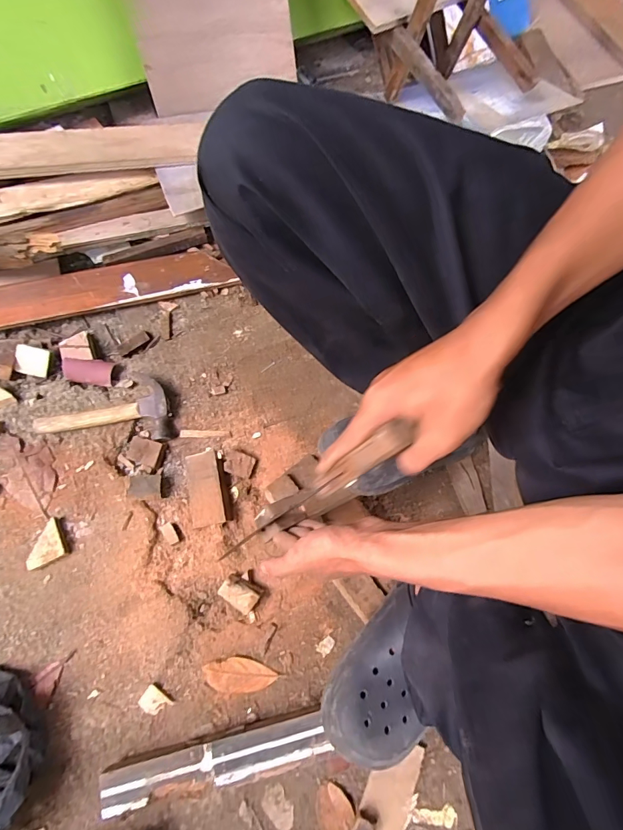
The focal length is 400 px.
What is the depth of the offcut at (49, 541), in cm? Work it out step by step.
Opposite edges: (59, 521), (27, 570)
Real size ≈ 9.0 cm
Size in the image = √((59 - 27)² + (570 - 521)²) = 59 px
Depth = focal length × real size / size in the image = 400 × 9.0 / 59 = 61.0 cm
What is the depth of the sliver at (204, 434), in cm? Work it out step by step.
Opposite edges: (179, 434), (229, 434)
Real size ≈ 8.8 cm
Size in the image = 229 - 179 = 50 px
Depth = focal length × real size / size in the image = 400 × 8.8 / 50 = 70.4 cm
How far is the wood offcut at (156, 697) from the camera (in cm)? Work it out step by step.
Opposite edges: (150, 684), (172, 705)
Real size ≈ 4.2 cm
Size in the image = √((172 - 150)² + (705 - 684)²) = 30 px
Depth = focal length × real size / size in the image = 400 × 4.2 / 30 = 56.0 cm
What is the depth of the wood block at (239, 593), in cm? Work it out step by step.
Opposite edges: (224, 580), (256, 607)
Real size ≈ 6.3 cm
Size in the image = √((256 - 224)² + (607 - 580)²) = 42 px
Depth = focal length × real size / size in the image = 400 × 6.3 / 42 = 60.0 cm
